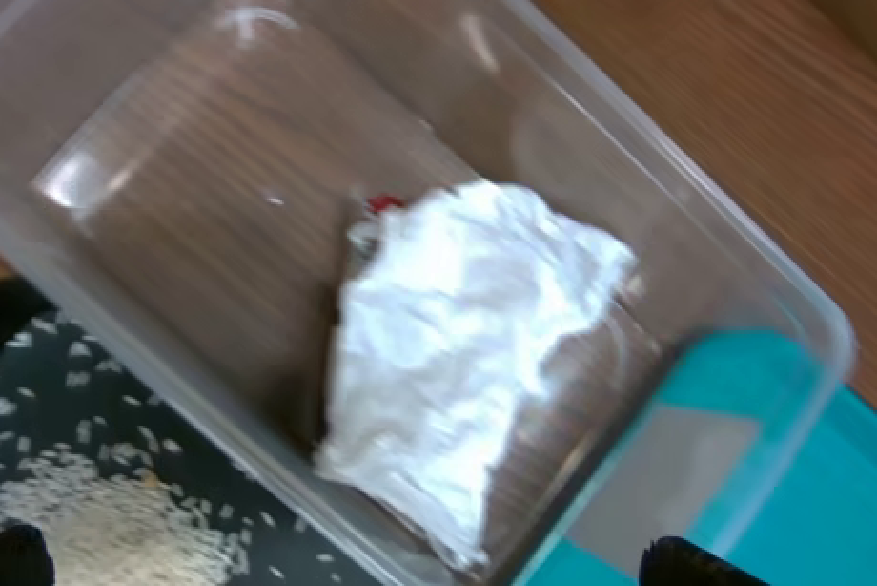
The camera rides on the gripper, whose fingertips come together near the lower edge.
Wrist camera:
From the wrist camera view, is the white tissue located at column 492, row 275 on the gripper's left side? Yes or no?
No.
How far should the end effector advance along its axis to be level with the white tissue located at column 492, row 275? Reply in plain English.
Counting only the direction the gripper points, the white tissue located at column 492, row 275 is ahead of the jaw tips by 190 mm.
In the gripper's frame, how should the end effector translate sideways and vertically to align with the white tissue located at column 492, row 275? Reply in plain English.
The sideways and vertical offset from the gripper's axis to the white tissue located at column 492, row 275 is 64 mm to the right and 22 mm down.
